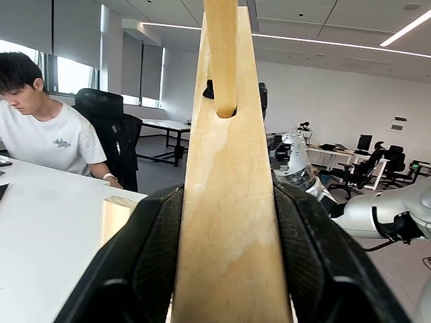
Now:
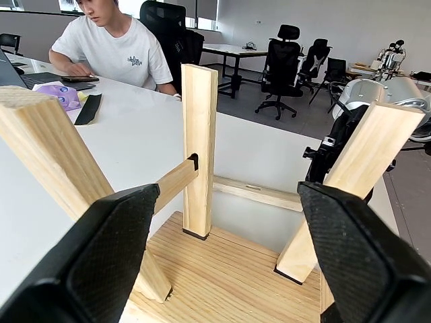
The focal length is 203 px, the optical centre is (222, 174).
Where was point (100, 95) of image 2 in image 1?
[6, 185]
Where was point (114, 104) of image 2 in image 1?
[22, 196]
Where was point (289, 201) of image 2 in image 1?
hidden
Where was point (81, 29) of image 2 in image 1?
[1, 114]
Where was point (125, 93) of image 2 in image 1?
[42, 179]
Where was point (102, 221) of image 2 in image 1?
on the gripper
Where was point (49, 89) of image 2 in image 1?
out of view
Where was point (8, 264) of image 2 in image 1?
out of view
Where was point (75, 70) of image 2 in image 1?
out of view
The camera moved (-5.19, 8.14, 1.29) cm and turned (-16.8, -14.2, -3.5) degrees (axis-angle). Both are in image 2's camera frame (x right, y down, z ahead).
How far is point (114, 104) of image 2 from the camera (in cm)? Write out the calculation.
In image 1: (22, 196)
Lens distortion: small
Without the rotation = (22, 196) rotated by (16.8, 14.2, 3.5) degrees = (101, 128)
Parallax in y = 128 - 104 = 24 px
Pixels from centre = 128 - 174 = -46 px
Depth = (focal length * move down - pixels from centre * move ahead) / parallax = (203 * 8.14 - (-46) * 1.29) / 24 = (1652.42 - (-59.34)) / 24 = 1711.76 / 24 = 71.3 cm
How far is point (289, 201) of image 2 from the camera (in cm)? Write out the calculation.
In image 1: hidden, so can't triangulate
Depth ~ 38.0 cm
